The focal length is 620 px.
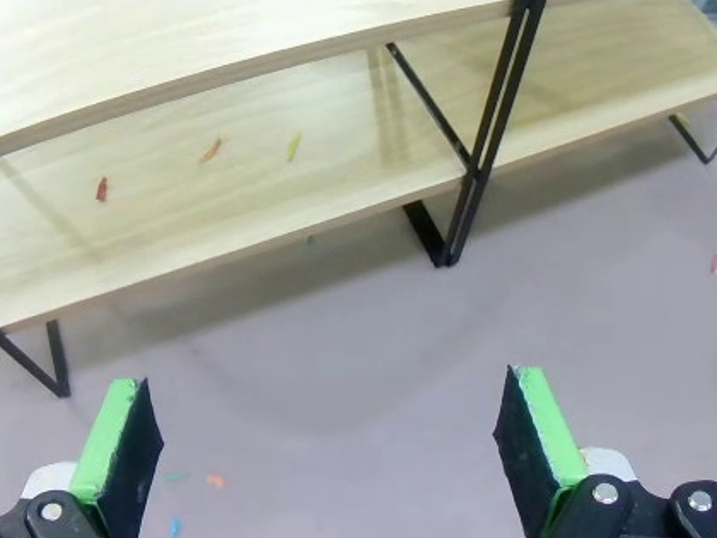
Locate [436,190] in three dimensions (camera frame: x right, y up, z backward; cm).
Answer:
(6.3, 6.3, -49.9)

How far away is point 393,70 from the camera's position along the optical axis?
0.556 meters

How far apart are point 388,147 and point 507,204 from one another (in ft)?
0.730

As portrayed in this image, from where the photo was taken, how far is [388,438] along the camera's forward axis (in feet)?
1.830

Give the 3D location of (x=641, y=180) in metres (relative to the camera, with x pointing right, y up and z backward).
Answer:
(0.348, 0.103, -0.704)

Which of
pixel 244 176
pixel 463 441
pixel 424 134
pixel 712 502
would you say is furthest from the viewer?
pixel 463 441

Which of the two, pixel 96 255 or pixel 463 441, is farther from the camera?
pixel 463 441

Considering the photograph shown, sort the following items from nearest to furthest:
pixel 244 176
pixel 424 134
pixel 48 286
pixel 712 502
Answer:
pixel 712 502 < pixel 48 286 < pixel 244 176 < pixel 424 134

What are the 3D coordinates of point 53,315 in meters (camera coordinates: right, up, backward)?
(-0.230, -0.038, -0.431)

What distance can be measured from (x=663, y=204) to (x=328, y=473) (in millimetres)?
496

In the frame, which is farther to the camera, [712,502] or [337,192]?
[337,192]

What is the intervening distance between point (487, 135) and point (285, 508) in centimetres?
35.9

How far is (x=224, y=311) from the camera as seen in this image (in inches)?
23.83

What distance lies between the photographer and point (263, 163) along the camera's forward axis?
1.629 feet

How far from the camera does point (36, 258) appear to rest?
445 millimetres

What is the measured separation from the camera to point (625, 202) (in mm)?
689

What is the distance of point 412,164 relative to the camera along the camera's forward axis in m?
0.504

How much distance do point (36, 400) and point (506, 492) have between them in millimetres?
459

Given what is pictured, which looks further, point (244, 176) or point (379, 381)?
point (379, 381)

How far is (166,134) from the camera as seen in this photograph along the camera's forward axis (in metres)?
0.507

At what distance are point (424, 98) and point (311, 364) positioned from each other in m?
0.268

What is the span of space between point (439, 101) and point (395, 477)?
1.114ft

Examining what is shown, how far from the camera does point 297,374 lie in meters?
0.581
